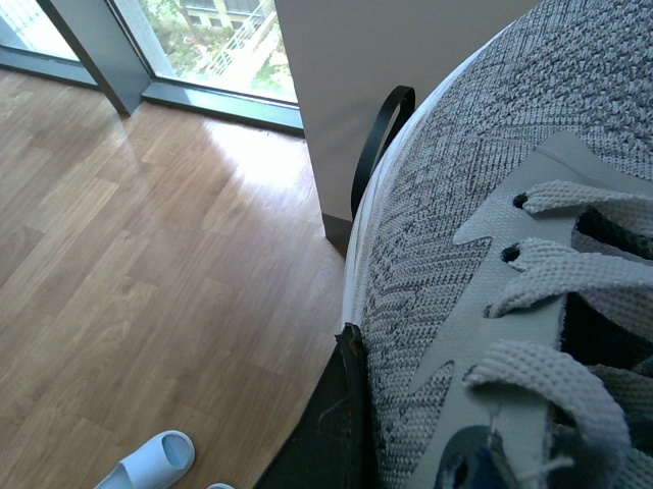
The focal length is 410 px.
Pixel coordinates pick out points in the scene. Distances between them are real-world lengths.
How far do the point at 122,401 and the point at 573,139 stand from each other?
0.937 m

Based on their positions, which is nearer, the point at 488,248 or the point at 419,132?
the point at 488,248

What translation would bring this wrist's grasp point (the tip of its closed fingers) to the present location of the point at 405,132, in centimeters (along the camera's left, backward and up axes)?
(-1.9, -4.2, 6.3)

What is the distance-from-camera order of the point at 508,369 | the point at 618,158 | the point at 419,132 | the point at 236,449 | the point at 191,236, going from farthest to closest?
the point at 191,236 → the point at 236,449 → the point at 419,132 → the point at 618,158 → the point at 508,369

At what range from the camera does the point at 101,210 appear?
1129 mm

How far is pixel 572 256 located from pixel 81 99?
5.695 ft

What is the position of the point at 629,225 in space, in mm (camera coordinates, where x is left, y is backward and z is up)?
(-56, -75, 5)

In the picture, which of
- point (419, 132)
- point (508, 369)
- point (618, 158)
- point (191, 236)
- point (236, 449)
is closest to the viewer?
point (508, 369)

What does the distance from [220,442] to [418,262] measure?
790 mm

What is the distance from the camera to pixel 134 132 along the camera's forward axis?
1.303 metres

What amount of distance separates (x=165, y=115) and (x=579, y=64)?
1.426m

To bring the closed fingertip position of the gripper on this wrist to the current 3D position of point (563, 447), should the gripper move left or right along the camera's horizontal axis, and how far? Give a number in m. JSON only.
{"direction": "right", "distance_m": 0.024}

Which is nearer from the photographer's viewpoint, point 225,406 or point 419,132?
point 419,132

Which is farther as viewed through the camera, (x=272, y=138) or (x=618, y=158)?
(x=272, y=138)

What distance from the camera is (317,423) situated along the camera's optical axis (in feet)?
0.222

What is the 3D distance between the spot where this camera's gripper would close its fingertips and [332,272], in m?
0.838

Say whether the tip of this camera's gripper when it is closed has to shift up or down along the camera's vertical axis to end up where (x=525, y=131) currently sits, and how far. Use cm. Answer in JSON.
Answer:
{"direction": "up", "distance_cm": 5.0}

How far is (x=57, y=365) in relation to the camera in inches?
35.03

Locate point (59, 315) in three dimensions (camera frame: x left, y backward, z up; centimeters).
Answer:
(63.3, -95.9, -15.4)

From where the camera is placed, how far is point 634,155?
0.084 m

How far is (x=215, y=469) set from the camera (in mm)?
736

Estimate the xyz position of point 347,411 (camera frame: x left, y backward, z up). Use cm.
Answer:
(-0.4, -7.1, -2.8)

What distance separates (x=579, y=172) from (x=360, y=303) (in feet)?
0.184

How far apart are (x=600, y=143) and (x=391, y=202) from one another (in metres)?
0.049

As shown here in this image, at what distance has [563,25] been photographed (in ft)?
0.372

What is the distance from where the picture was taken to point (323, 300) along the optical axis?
0.898 metres

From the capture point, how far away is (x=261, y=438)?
0.753m
